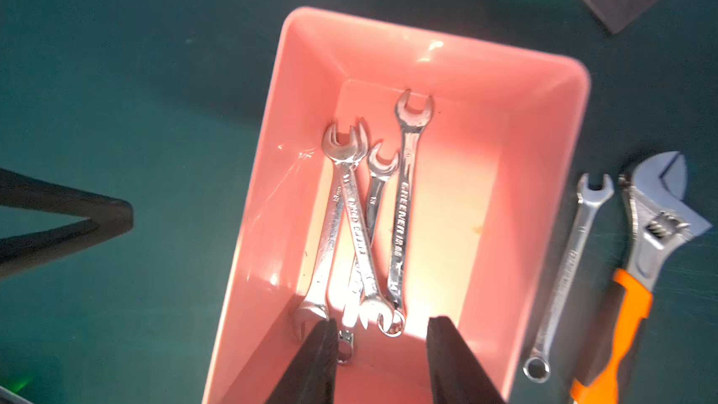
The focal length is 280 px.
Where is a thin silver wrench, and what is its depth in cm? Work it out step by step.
Location: (592, 198)
Edges: (537, 382), (595, 190)
Size in pixels = √((595 − 537)² + (382 − 190)²) = 201 px
True size ≈ 14.2 cm
Depth = focal length × true size / size in pixels = 280 × 14.2 / 201 = 19.8 cm
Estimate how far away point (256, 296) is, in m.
0.190
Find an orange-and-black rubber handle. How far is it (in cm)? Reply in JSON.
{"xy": [609, 353], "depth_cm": 19.7}
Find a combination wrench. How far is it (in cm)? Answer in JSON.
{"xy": [347, 156], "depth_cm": 22.8}
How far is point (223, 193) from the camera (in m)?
0.252
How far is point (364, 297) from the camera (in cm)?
23.1
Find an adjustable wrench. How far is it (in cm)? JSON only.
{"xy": [665, 222], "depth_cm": 19.5}
